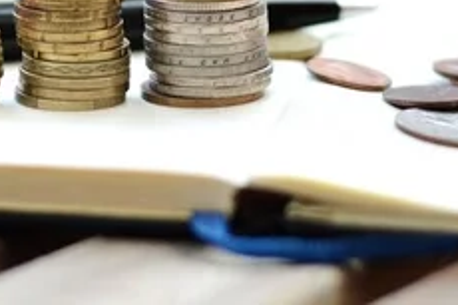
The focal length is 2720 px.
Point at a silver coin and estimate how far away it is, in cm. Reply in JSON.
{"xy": [204, 72], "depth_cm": 59.2}
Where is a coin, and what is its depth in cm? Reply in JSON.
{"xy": [196, 102], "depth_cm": 59.1}
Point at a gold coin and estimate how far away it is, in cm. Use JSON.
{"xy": [68, 102], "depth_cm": 58.9}
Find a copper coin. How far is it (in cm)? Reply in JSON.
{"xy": [453, 128], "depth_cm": 57.0}
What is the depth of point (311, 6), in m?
0.662
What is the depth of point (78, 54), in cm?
59.3
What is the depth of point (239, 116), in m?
0.583
